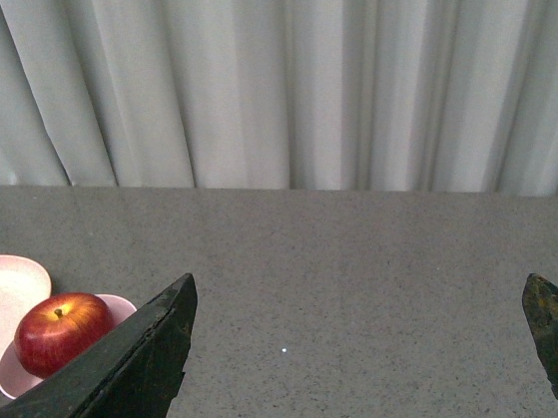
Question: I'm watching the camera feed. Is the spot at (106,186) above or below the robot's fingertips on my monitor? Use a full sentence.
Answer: The spot at (106,186) appears above the robot's fingertips in the frame.

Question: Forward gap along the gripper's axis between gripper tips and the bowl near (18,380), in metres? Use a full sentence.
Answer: Depth-wise, along the approach, the bowl near (18,380) lies in front of the fingers by 0.153 metres.

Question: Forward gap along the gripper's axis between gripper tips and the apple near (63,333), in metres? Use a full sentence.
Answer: Depth-wise, along the approach, the apple near (63,333) lies in front of the fingers by 0.162 metres.

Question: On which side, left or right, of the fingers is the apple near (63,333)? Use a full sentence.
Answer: Relative to the gripper, the apple near (63,333) is on the left.

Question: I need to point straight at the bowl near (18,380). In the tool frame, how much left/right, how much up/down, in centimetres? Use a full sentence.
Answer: The alignment correction needed for the bowl near (18,380) in the end effector's frame is 28.8 centimetres left and 26.4 centimetres down.

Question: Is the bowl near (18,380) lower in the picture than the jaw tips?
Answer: Yes.

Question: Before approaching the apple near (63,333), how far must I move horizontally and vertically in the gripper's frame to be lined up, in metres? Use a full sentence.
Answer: In the tool frame, pointing the fingers straight at the apple near (63,333) calls for a shift of 0.234 metres left and 0.210 metres down.

